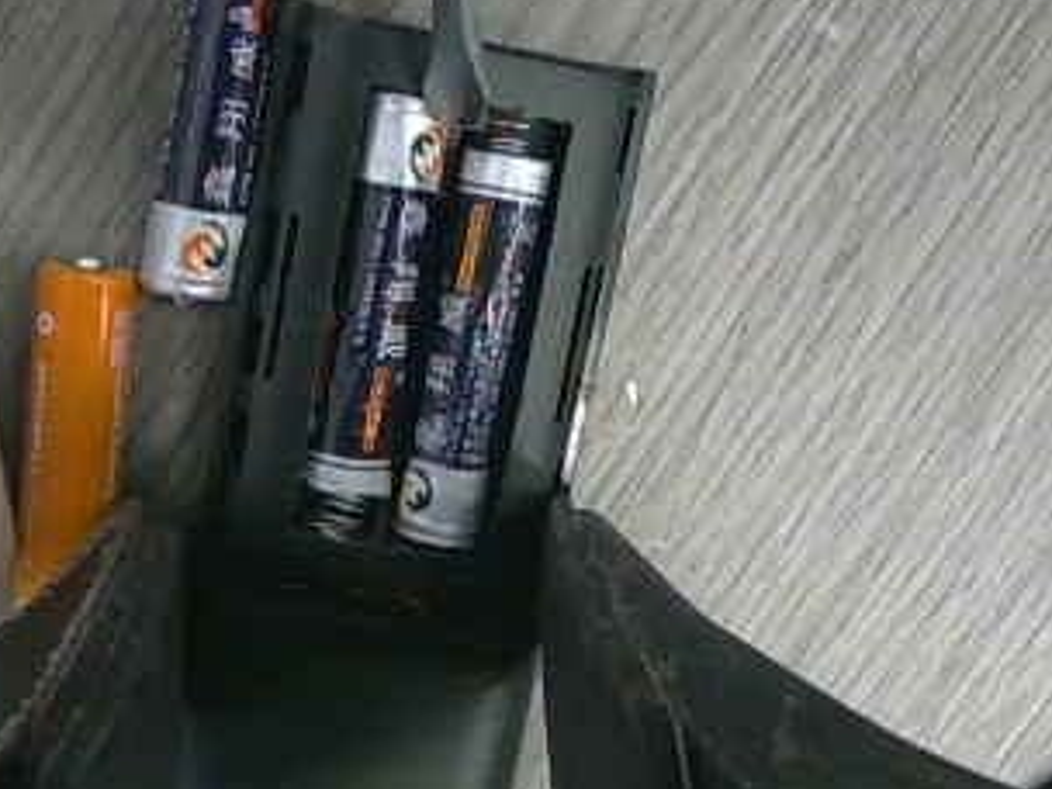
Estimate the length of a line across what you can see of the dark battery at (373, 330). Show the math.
True size ≈ 4.6 cm
Endpoints: (335, 535), (416, 100)
Apparent size = sqrt((416 - 335)^2 + (535 - 100)^2) = 442 px
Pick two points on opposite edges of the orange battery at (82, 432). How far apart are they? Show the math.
True size ≈ 1.0 cm
Endpoints: (27, 428), (123, 436)
Apparent size = sqrt((123 - 27)^2 + (436 - 428)^2) = 96 px
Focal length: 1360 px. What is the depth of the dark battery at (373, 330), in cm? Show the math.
Depth = focal length * true size / apparent size = 1360 * 4.6 / 442 = 14.2 cm
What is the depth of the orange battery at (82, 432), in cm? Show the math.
Depth = focal length * true size / apparent size = 1360 * 1.0 / 96 = 14.2 cm
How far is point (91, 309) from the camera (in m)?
0.141
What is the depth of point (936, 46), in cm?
15.3
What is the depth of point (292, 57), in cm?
13.8
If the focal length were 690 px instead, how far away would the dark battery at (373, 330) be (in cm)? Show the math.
Depth = focal length * true size / apparent size = 690 * 4.6 / 442 = 7.2 cm
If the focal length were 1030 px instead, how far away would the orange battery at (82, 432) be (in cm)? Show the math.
Depth = focal length * true size / apparent size = 1030 * 1.0 / 96 = 10.7 cm
